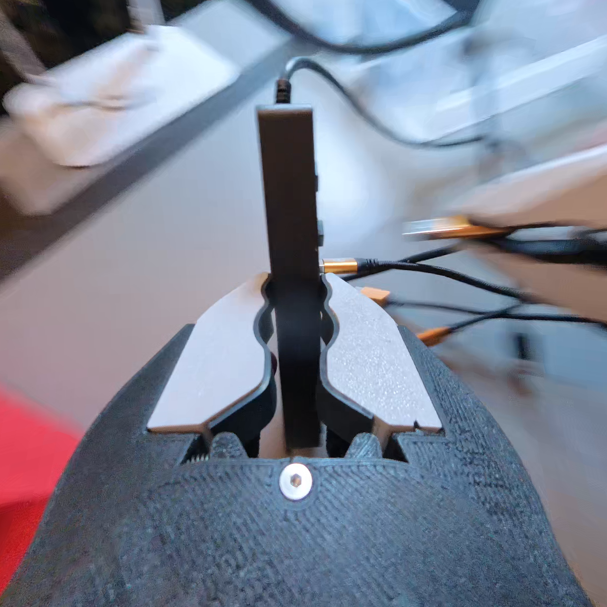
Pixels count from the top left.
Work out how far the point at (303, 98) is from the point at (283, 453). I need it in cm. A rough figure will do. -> 36 cm
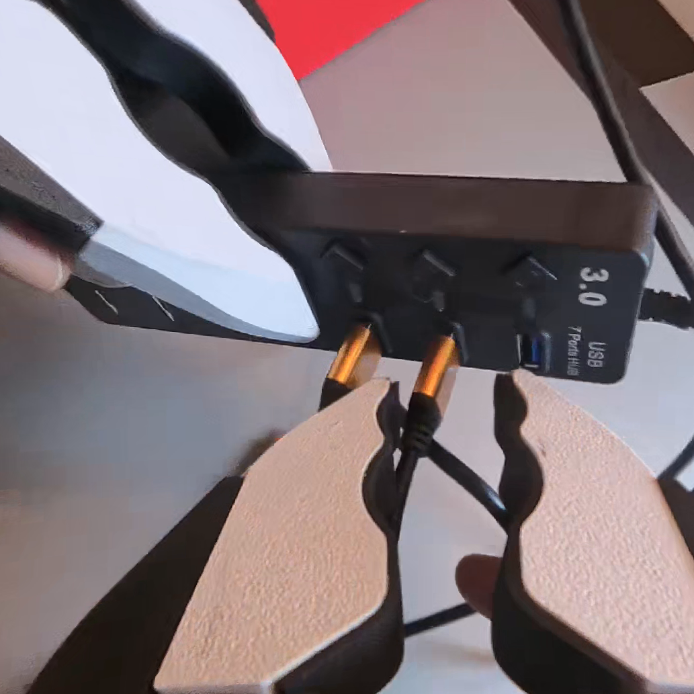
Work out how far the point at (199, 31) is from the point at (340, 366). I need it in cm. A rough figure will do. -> 8 cm
